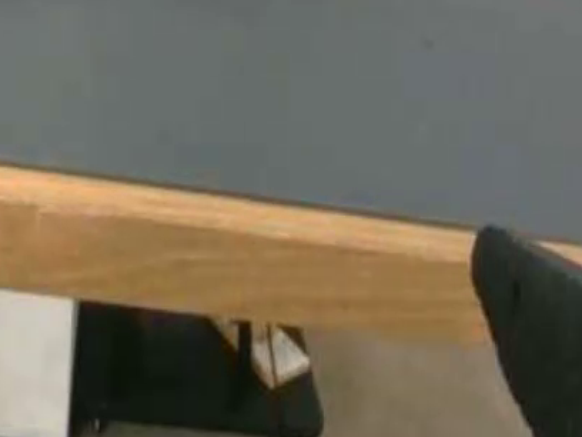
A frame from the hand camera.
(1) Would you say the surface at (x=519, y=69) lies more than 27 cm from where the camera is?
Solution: Yes.
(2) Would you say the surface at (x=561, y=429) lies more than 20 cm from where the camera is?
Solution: No.
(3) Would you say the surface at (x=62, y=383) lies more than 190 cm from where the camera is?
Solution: No.
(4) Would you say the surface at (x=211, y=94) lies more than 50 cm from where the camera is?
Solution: No.
